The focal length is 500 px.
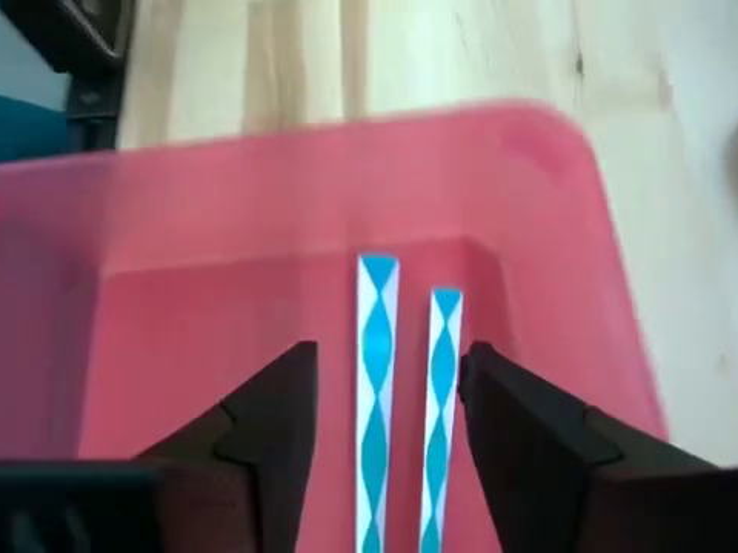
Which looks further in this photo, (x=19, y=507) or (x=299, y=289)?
(x=299, y=289)

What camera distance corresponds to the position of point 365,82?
0.216 meters

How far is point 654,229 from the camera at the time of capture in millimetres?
190

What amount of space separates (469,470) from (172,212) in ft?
0.423

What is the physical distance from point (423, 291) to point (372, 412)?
47 millimetres

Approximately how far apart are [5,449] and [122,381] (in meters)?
0.040

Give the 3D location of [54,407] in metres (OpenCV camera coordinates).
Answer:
(-0.112, 0.047, 0.169)

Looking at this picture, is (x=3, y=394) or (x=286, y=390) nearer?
(x=286, y=390)

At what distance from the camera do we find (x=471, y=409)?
3.83 inches

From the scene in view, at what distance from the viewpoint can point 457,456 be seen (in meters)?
0.168

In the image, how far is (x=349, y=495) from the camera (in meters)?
0.164

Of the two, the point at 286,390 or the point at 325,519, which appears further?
the point at 325,519

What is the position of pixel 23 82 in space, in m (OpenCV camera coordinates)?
(-0.158, -0.089, 0.219)

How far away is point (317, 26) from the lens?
22.6 centimetres

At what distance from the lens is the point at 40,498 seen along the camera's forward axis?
3.3 cm

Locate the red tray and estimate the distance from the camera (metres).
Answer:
[28, 292], 0.162 metres

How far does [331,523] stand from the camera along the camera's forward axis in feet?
0.532

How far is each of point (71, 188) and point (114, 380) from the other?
7.4cm
